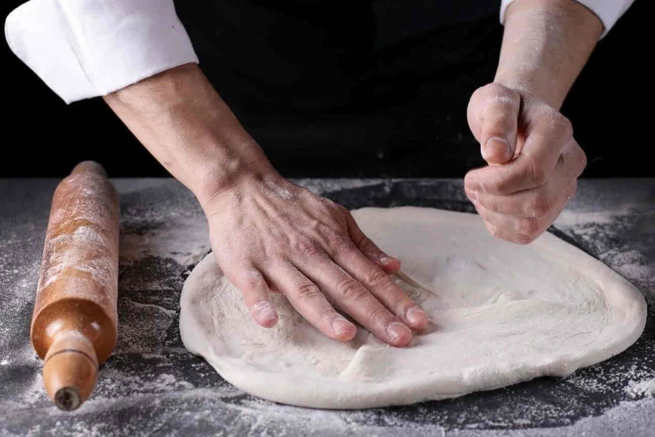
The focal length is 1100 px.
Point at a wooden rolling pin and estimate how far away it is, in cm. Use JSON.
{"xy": [78, 285], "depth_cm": 83.5}
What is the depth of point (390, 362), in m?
0.841
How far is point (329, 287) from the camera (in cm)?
90.3
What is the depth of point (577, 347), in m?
0.860
